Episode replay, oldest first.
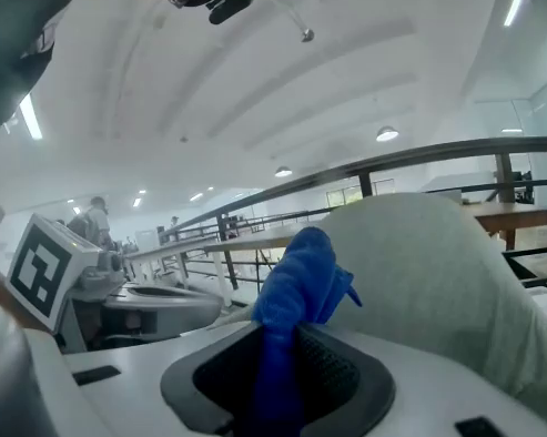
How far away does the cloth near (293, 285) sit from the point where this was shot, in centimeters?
11.2

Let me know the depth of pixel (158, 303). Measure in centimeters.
11.5

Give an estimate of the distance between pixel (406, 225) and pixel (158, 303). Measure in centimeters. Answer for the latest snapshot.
32.3

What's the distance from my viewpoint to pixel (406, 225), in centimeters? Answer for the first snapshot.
21.4

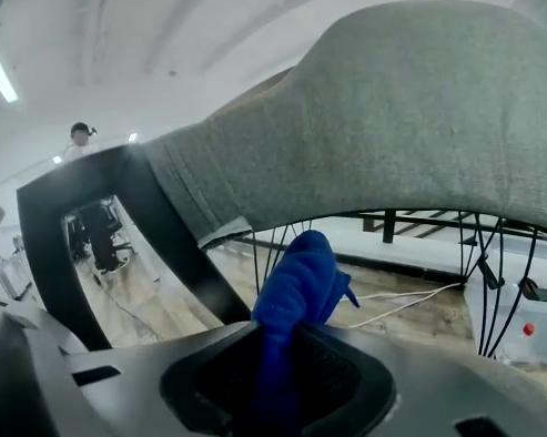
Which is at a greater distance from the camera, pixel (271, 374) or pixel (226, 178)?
pixel (226, 178)

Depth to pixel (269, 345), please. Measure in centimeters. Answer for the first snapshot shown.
8.7

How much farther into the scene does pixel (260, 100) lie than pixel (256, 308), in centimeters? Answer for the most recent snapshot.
4.5

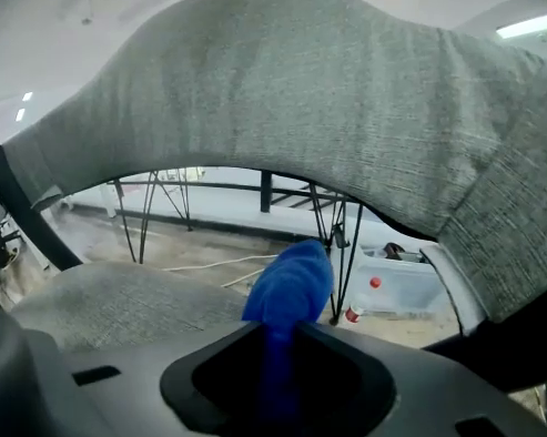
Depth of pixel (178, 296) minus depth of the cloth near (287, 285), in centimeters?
2.5

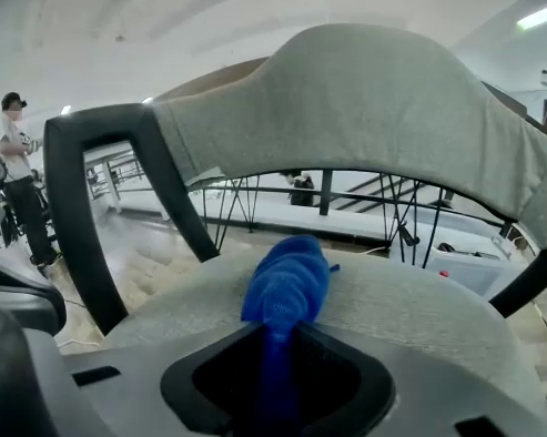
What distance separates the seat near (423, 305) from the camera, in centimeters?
11.3

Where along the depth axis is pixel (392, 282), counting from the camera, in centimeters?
14.8

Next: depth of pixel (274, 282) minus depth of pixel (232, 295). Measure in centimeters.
-3.4

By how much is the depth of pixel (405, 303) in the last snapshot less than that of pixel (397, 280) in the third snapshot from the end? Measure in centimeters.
54.3

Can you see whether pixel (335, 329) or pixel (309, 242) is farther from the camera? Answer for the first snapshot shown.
pixel (309, 242)

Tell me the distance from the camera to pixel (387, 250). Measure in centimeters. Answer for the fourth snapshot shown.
83.8

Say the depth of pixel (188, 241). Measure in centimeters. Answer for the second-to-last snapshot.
92.1

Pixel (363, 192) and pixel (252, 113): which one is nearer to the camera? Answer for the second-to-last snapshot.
pixel (363, 192)

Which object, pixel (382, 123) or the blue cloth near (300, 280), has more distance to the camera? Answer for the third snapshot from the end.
pixel (382, 123)

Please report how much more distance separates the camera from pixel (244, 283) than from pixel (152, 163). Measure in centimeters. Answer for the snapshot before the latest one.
48.5

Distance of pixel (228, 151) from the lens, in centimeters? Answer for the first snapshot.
504.0

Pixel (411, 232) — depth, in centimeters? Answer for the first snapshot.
20.7

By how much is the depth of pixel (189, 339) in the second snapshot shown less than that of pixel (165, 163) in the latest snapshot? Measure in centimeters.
11.1

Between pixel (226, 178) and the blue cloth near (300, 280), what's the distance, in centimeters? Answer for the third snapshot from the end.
10.6

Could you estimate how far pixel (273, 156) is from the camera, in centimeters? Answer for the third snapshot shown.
15.9

